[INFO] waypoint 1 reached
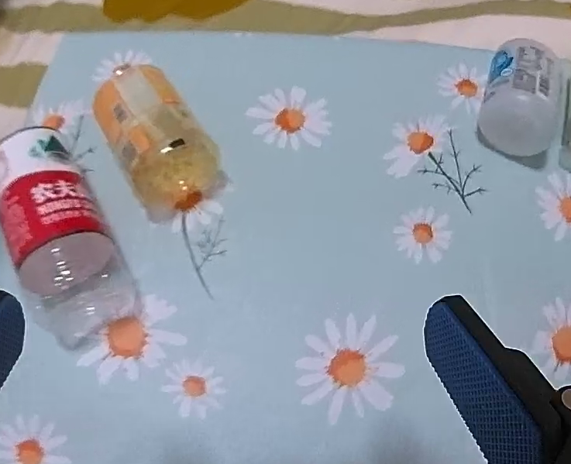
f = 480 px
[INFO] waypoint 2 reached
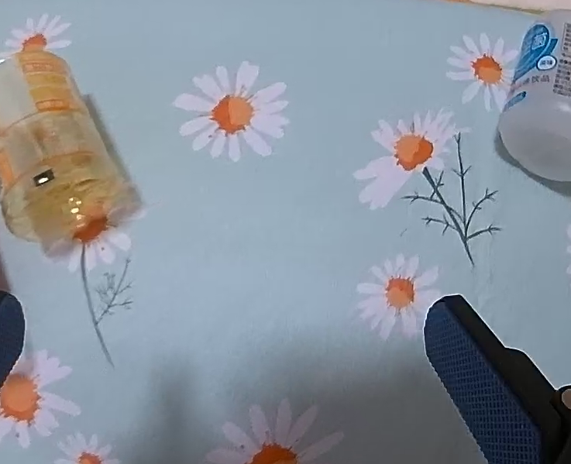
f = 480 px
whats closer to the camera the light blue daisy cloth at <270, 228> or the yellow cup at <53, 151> The yellow cup
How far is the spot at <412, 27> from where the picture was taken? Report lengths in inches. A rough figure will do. 10 in
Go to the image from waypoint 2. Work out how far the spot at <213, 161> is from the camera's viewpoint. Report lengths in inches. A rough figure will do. 10 in
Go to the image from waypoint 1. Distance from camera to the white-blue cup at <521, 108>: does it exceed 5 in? Yes
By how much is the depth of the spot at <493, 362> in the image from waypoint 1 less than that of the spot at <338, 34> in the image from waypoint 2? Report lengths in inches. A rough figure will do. 7 in
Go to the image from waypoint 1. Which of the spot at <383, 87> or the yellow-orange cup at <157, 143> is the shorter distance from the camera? The yellow-orange cup at <157, 143>
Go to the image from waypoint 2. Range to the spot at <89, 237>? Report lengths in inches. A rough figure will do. 9 in
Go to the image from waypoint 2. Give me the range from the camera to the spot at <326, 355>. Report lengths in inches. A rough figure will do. 9 in
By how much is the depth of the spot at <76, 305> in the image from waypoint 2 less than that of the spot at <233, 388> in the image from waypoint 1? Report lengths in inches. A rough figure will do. 2 in
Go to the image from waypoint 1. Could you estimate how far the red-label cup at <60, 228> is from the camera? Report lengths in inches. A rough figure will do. 10 in
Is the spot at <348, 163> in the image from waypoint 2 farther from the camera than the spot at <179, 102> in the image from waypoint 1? No
